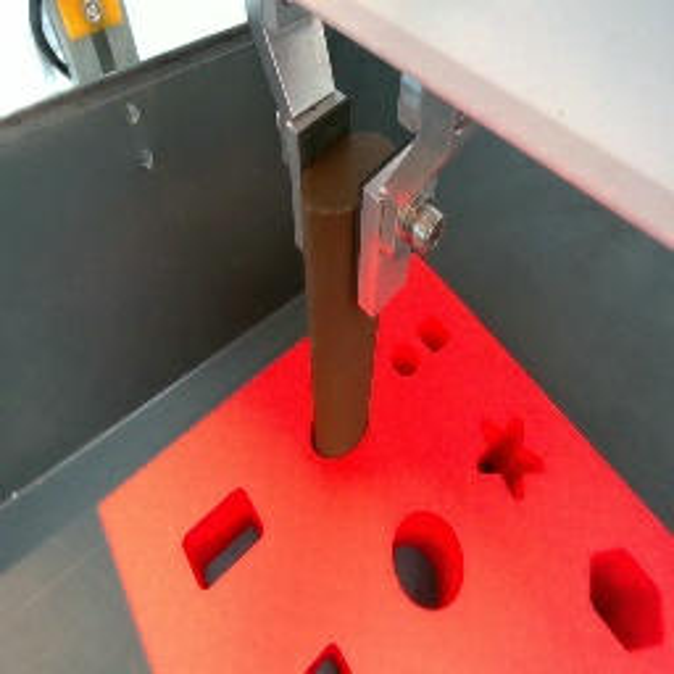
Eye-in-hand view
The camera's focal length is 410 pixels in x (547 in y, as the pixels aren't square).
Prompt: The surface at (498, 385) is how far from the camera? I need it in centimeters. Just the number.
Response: 25

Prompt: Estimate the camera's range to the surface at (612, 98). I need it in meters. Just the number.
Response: 0.06

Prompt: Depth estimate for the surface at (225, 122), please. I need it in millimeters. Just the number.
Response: 251

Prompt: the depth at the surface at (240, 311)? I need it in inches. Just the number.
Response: 12

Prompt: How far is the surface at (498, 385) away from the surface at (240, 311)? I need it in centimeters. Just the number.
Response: 18

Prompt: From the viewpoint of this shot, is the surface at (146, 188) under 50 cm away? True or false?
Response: True

